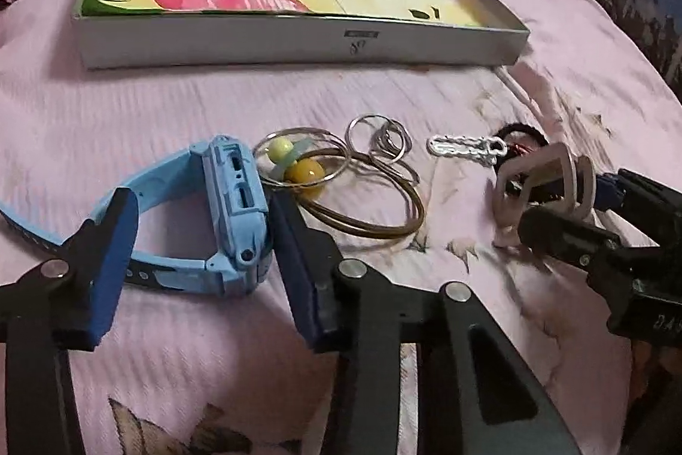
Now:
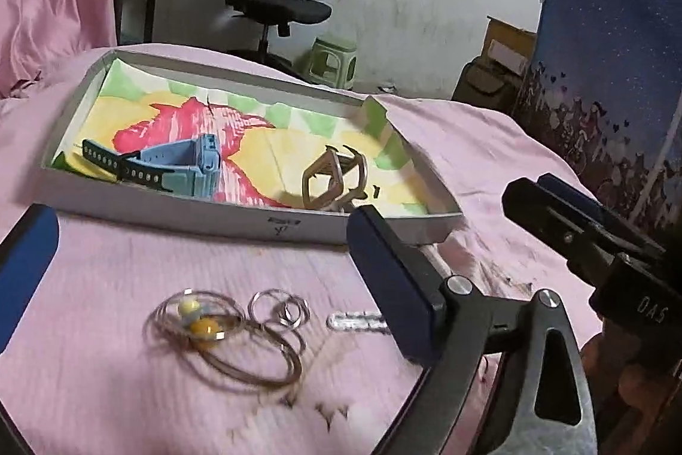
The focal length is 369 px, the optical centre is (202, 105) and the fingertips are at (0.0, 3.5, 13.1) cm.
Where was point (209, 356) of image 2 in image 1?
[317, 210]
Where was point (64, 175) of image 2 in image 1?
[102, 19]
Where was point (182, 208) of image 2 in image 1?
[247, 30]
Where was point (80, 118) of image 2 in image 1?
out of view
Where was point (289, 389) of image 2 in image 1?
[416, 231]
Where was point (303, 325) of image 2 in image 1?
[408, 153]
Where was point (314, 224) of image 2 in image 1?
[393, 35]
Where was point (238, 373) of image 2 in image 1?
[358, 225]
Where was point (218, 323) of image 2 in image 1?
[319, 164]
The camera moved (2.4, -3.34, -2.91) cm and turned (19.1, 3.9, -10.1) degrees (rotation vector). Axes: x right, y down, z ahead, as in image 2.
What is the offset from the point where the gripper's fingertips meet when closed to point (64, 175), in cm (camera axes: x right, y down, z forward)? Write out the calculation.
Same point in image 1: (102, 19)
Lens distortion: too large to triangulate
Depth by eye ≈ 21.6 cm
Right of the camera ≈ -8.6 cm
Down from the camera ≈ 4.3 cm
From the fingertips = (right, down, depth) - fingertips = (-8.6, 4.3, 21.6) - (0.0, 3.5, 13.1) = (-8.6, 0.8, 8.5) cm
Between the fingers? no
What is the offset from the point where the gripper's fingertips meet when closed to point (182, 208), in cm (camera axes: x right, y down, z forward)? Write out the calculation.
Same point in image 1: (247, 30)
Lens distortion: too large to triangulate
Depth by eye ≈ 22.8 cm
Right of the camera ≈ -1.3 cm
Down from the camera ≈ 6.5 cm
From the fingertips = (right, down, depth) - fingertips = (-1.3, 6.5, 22.8) - (0.0, 3.5, 13.1) = (-1.3, 3.0, 9.7) cm
Between the fingers? no
